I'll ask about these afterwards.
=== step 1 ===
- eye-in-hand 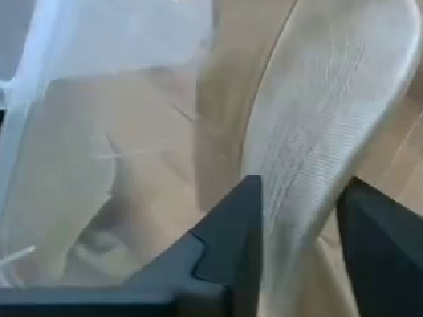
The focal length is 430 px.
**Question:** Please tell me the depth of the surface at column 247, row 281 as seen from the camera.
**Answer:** 7.7 centimetres

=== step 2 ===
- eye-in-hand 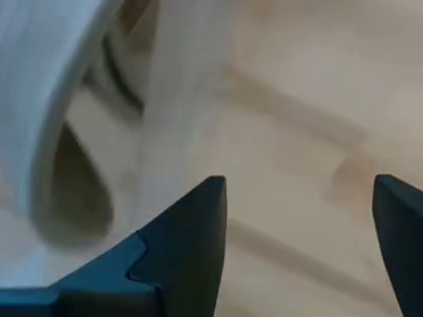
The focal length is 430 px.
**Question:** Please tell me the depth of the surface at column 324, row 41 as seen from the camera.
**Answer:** 24.1 centimetres

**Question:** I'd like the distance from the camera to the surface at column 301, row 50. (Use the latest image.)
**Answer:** 24.7 centimetres

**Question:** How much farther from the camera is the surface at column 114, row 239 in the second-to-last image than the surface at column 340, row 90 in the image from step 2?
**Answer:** 13.9 centimetres

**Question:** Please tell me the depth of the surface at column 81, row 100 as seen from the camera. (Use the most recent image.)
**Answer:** 30.4 centimetres

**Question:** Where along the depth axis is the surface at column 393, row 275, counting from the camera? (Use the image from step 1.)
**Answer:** 7.0 centimetres

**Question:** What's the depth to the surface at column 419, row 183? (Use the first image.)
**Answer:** 25.7 centimetres

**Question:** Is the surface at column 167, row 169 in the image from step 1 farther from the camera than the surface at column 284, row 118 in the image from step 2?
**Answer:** Yep

